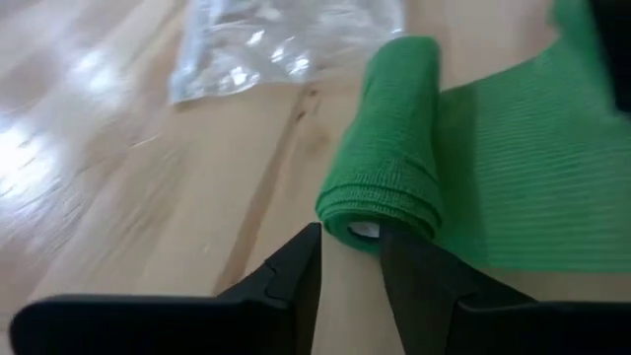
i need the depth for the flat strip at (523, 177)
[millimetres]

roughly 131 mm

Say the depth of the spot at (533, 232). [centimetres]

roughly 12.2 cm

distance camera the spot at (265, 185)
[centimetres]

roughly 16.4 cm

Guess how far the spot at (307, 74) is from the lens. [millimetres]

roughly 217 mm

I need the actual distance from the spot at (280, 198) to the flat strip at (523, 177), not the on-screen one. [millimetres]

roughly 108 mm

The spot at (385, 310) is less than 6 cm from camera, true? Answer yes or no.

no

